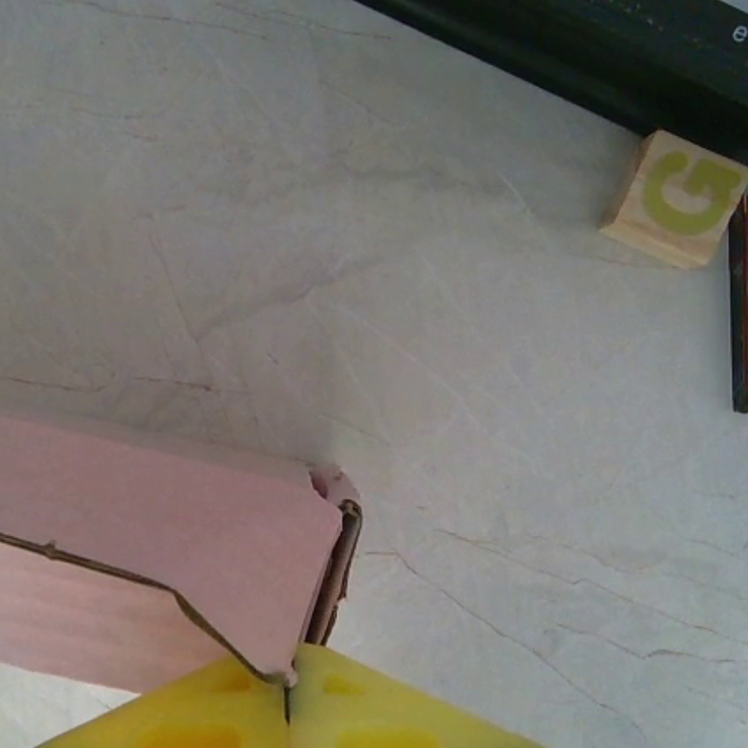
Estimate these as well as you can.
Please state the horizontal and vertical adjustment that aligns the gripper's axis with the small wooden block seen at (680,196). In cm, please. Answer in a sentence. To point right at the small wooden block seen at (680,196), I need to shift 11.5 centimeters right and 4.4 centimeters up.
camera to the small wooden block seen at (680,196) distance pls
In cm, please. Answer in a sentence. From where the picture was taken, the small wooden block seen at (680,196) is about 19.8 centimeters away.
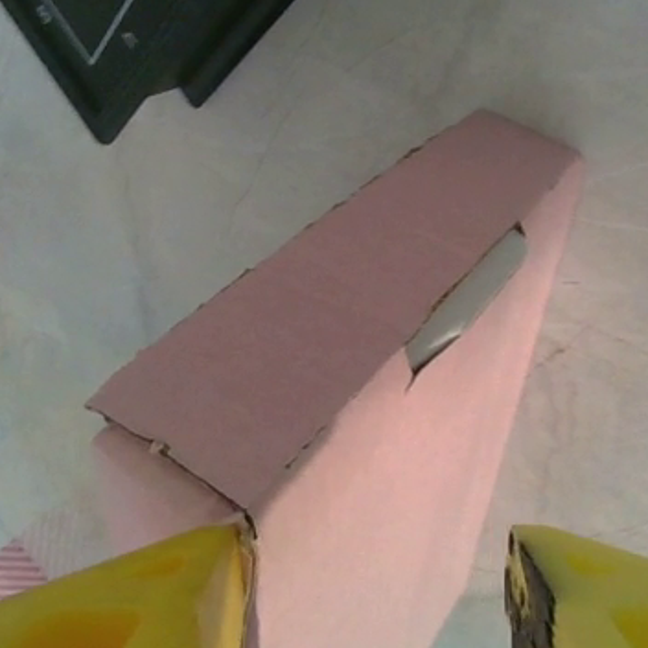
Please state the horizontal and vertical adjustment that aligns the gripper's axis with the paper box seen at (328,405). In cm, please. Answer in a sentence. To point right at the paper box seen at (328,405), I need to shift 0.7 centimeters left and 0.8 centimeters up.
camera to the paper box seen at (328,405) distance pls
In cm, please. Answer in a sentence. From where the picture was taken, the paper box seen at (328,405) is about 11.0 centimeters away.
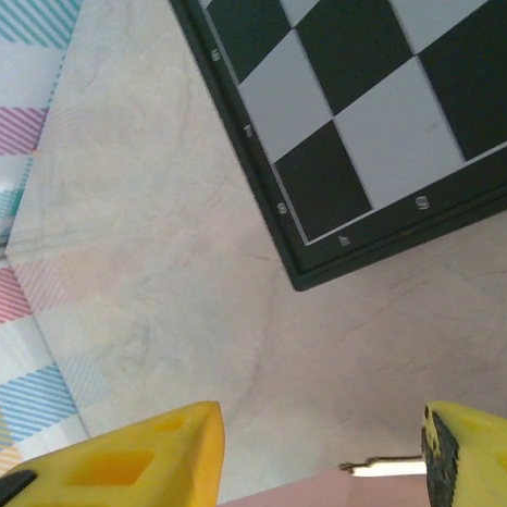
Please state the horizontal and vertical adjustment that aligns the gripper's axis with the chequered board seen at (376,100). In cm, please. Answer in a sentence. To point right at the chequered board seen at (376,100), I need to shift 2.1 centimeters right and 5.7 centimeters up.
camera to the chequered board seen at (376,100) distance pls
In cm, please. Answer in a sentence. From where the picture was taken, the chequered board seen at (376,100) is about 15.6 centimeters away.
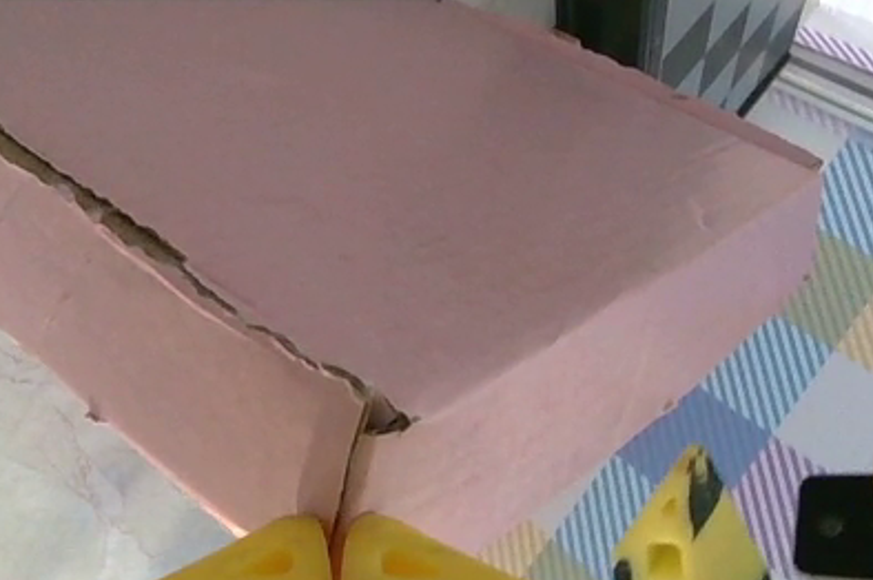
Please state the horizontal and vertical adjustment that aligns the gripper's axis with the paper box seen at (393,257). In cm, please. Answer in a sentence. To point right at the paper box seen at (393,257), I need to shift 0.8 centimeters right and 1.9 centimeters up.
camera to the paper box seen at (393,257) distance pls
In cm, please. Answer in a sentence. From where the picture was taken, the paper box seen at (393,257) is about 11.7 centimeters away.
